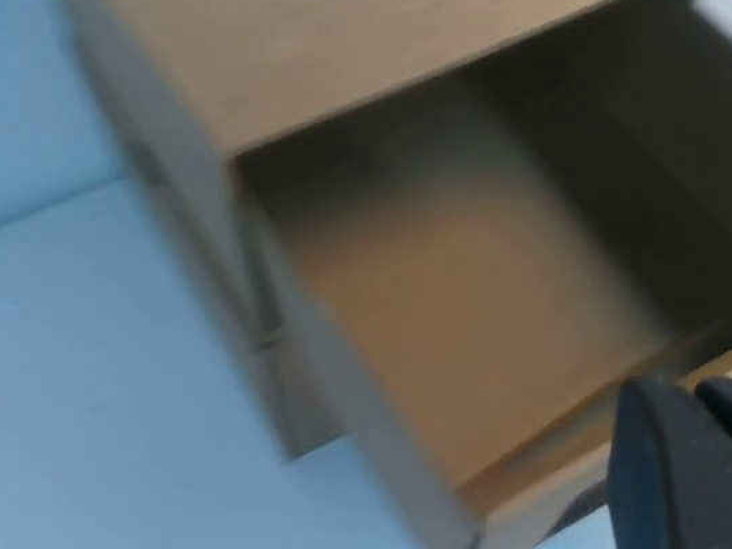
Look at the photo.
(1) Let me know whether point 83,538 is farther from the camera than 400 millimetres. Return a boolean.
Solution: True
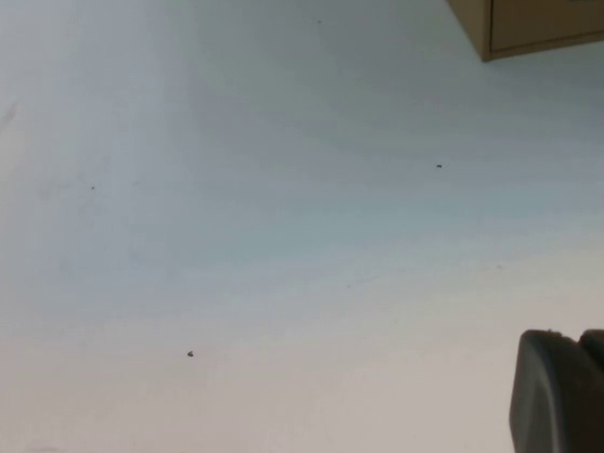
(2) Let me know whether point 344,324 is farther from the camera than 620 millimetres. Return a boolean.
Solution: False
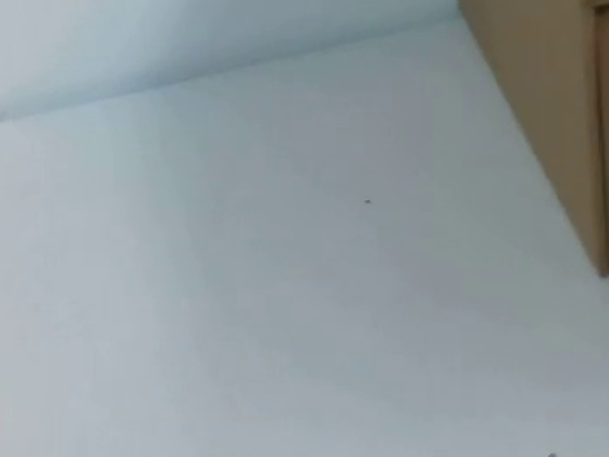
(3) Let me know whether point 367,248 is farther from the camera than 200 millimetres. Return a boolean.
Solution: True
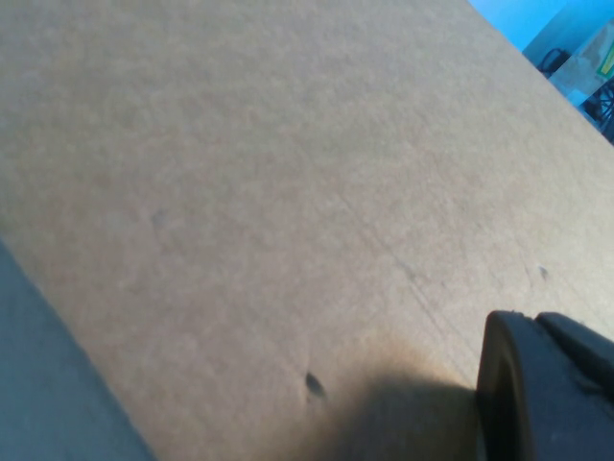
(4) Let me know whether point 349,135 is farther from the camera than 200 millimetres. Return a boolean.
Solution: False
